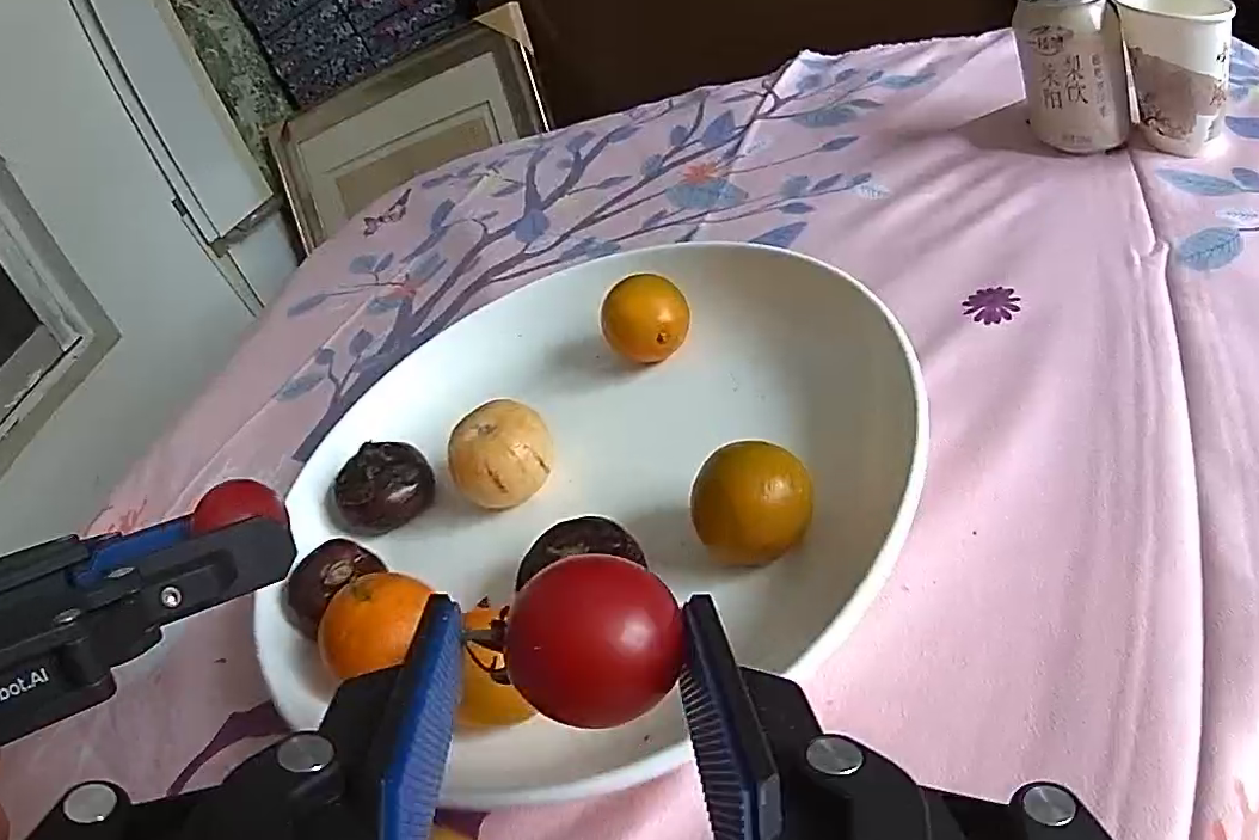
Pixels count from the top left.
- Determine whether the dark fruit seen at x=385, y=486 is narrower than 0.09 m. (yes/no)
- Yes
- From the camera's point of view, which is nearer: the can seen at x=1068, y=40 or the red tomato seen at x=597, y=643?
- The red tomato
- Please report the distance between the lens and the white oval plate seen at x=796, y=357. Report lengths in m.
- Roughly 0.273 m
